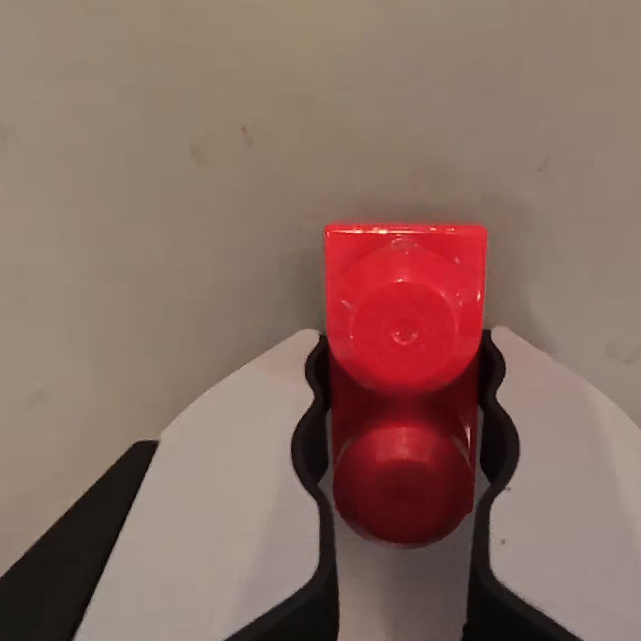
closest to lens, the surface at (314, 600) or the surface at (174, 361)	The surface at (314, 600).
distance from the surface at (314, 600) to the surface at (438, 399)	53 millimeters.
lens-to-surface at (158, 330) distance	152 millimeters.
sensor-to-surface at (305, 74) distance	135 millimeters.
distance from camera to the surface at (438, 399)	112 millimeters.
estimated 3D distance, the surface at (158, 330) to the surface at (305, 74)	68 millimeters.
